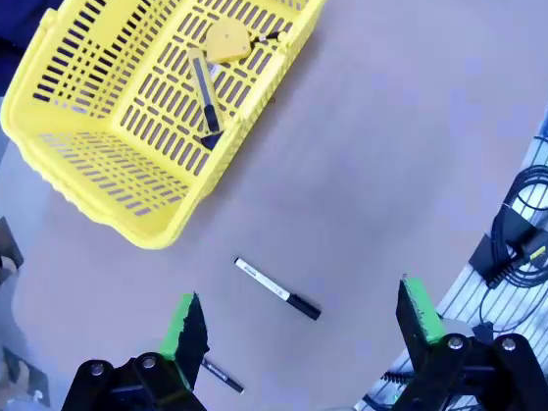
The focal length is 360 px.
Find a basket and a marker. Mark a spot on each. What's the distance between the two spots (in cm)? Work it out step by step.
Basket: pixel (102, 114), depth ≈ 45.4 cm
Marker: pixel (291, 298), depth ≈ 46.0 cm
Offset in the image plane ≈ 36.7 cm
Depth offset = 46.0 − 45.4 = 0.6 cm
Distance = √(offset in the image plane² + depth offset²) = √(36.7² + 0.6²) = 36.7 cm
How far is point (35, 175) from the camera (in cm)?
149.4
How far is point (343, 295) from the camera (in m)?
0.462
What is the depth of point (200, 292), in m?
0.482
